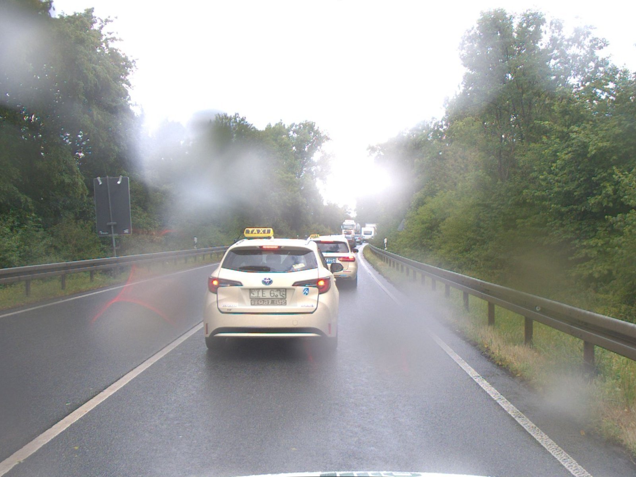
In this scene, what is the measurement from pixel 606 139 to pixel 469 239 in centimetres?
1345

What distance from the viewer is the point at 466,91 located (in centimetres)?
2226

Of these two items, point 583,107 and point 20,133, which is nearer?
point 583,107

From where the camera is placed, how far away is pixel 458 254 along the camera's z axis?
86.2ft

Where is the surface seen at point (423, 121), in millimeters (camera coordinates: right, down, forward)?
(8773, -9242, 52776)

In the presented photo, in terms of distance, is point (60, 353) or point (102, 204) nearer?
point (60, 353)

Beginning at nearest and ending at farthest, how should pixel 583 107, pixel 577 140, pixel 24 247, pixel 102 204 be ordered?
pixel 577 140
pixel 24 247
pixel 583 107
pixel 102 204

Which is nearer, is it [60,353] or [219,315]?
[219,315]

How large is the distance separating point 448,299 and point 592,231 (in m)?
4.69

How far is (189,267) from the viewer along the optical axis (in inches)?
1139

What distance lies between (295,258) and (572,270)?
28.5ft

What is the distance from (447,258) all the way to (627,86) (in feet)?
36.3

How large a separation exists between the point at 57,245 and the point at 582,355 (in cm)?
1924

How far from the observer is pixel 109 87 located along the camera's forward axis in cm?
2492

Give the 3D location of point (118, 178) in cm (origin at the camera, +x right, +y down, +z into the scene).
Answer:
(-891, -257, 2893)

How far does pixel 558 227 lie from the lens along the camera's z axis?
16647 mm

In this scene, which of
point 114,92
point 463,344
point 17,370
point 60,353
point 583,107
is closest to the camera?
point 17,370

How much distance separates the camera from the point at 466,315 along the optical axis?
11.5 metres

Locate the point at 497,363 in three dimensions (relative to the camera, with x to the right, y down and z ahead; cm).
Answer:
(222, 147, 790)

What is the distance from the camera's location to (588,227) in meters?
15.8

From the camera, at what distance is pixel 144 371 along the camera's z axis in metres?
7.27

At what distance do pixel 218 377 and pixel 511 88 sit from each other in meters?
16.1

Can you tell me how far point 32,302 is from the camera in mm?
14397
